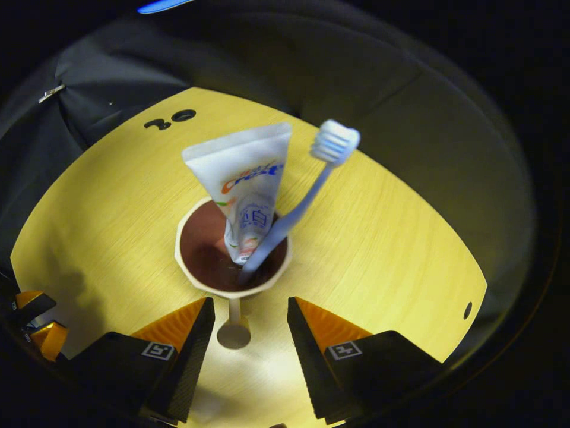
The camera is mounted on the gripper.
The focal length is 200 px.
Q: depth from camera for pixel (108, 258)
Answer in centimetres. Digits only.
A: 17.4
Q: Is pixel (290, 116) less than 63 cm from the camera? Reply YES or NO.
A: YES
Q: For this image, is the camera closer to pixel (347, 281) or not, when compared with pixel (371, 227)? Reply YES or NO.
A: YES
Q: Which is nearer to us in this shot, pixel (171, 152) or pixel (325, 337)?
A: pixel (325, 337)
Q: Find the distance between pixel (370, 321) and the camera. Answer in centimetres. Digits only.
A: 20.2
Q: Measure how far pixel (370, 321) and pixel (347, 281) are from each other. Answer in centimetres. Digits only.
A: 8.1
